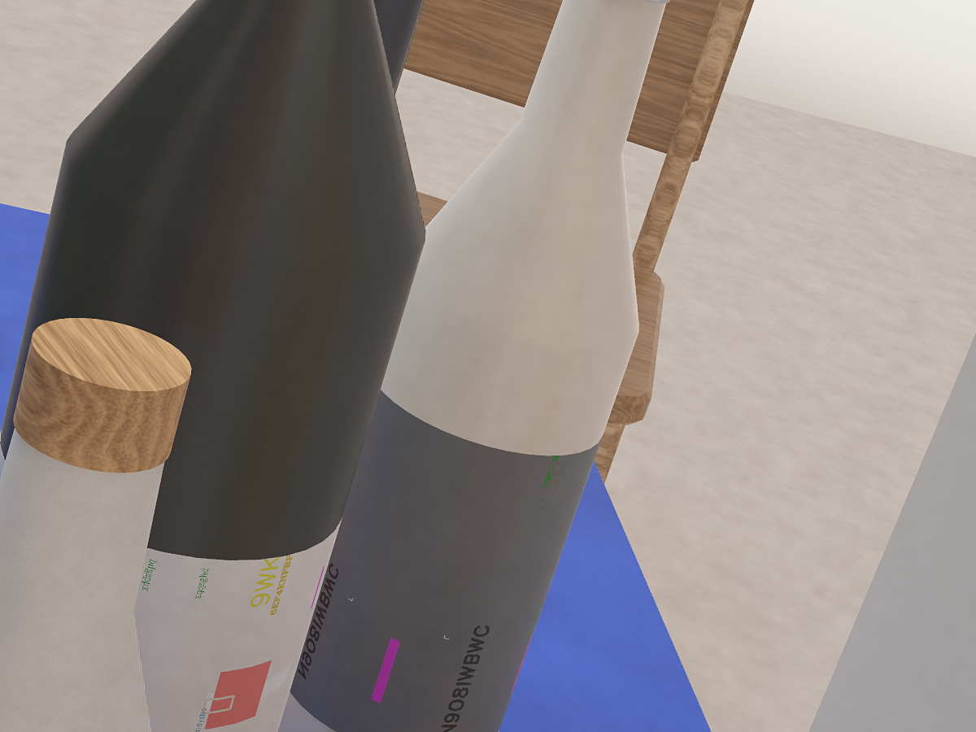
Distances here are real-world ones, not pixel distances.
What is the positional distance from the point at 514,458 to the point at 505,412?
15 mm

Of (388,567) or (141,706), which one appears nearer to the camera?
(141,706)

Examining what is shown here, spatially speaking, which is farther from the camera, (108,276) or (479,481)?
(479,481)

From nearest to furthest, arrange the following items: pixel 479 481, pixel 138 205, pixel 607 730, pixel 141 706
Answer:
pixel 141 706, pixel 138 205, pixel 479 481, pixel 607 730

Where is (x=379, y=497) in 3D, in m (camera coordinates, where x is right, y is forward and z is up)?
(-0.033, 0.604, -0.040)

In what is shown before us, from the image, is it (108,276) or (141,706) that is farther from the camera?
(108,276)

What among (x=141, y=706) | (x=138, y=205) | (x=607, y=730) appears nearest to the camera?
(x=141, y=706)

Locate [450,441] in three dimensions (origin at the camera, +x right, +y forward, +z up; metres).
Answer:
(-0.011, 0.588, -0.022)

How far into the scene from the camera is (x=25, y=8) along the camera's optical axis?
13.486 ft

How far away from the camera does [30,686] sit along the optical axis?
0.38 m

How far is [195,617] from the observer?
47.5 cm

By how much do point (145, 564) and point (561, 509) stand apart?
178 mm

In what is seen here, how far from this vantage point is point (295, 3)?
44.3 centimetres

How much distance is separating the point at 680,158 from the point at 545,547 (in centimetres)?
153.8

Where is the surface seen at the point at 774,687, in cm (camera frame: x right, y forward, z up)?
(34.3, 238.2, -38.4)

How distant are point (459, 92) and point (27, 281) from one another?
3597 millimetres

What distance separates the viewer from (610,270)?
0.59 metres

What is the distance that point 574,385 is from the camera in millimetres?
586

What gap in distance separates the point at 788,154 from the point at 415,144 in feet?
4.11

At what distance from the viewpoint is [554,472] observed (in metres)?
0.60

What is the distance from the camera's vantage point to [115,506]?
37.0cm

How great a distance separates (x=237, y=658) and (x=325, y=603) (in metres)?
0.14

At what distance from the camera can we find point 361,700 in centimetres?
62.2
